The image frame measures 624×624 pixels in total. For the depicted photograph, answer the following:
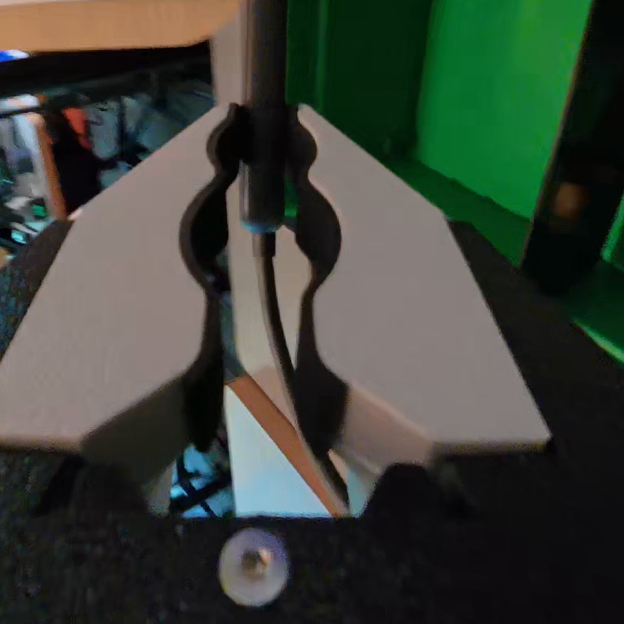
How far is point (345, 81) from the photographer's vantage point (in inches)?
12.09

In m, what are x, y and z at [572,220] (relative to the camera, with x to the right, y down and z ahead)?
(0.107, -0.042, 0.247)

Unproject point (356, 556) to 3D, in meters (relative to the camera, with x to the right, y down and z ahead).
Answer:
(0.003, 0.020, 0.058)

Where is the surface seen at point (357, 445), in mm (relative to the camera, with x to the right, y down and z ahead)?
(5, 15, 77)

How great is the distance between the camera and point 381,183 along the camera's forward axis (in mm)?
105

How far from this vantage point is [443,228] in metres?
0.096

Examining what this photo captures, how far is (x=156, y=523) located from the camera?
0.192 ft

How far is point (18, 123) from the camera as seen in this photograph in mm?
1561

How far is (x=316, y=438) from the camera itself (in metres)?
0.086

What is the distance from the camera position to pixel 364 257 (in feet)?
0.298

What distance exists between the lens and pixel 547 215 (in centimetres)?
22.9

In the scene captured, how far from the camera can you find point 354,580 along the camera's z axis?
57 mm
